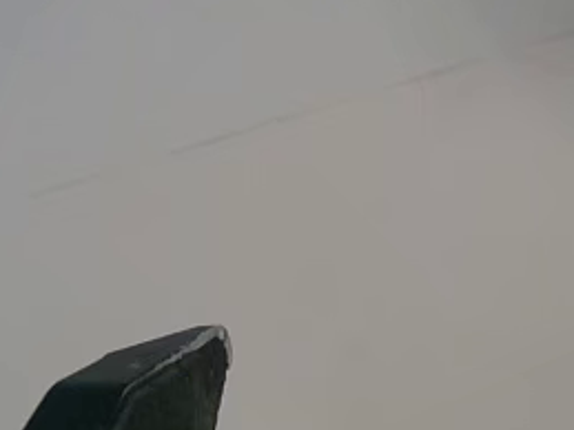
Checking pixel x=530, y=302 against pixel x=109, y=373, the one with less depth is pixel x=109, y=373.
In camera coordinates, pixel x=495, y=322 has a depth of 23.3 centimeters.
Pixel x=140, y=373 lies at roughly 8.0 centimeters from the camera.
From the viewpoint of this photo, pixel x=459, y=23 is 36.7 centimeters away.
Pixel x=508, y=131 lies at roughly 30.1 centimeters from the camera.
The camera is separated from pixel x=236, y=178 by 31.9 centimeters.
A string stretched from pixel x=236, y=178 to pixel x=459, y=23 would measure 12.2 centimeters.
